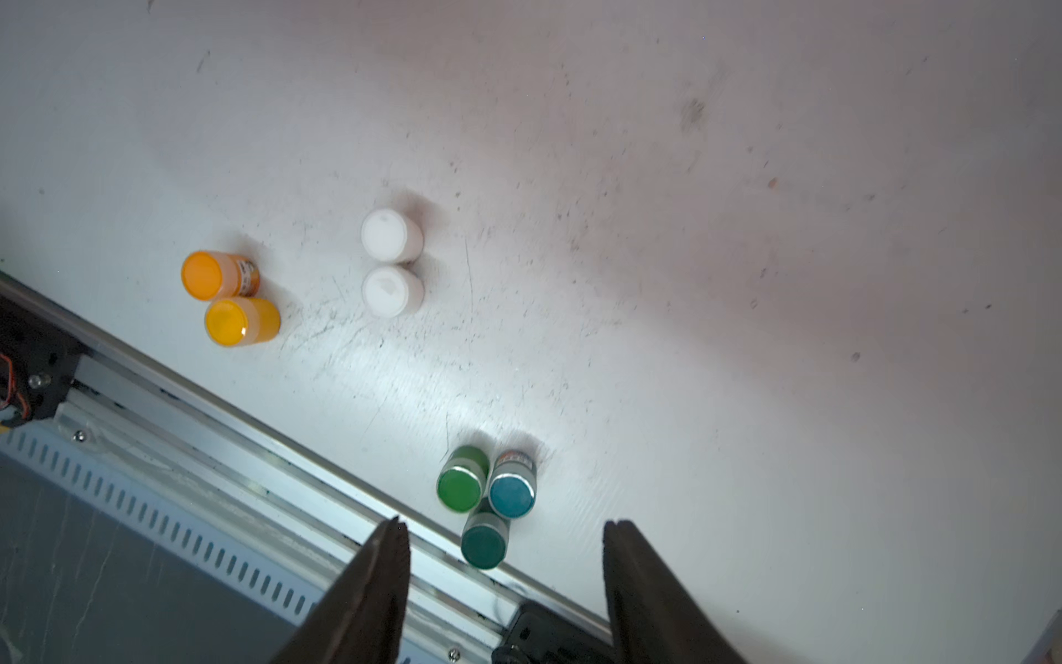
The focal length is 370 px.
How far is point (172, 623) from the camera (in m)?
0.324
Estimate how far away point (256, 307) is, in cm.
27.6
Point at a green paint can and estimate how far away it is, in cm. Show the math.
Pixel: (484, 538)
Edges: (464, 527), (507, 542)
Size in pixels = sqrt((507 - 464)**2 + (542 - 527)**2) = 46 px
Real size ~ 3.1 cm
Distance from the camera = focal length * real size / size in pixels = 370 * 3.1 / 46 = 24.9 cm
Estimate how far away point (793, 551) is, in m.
0.280
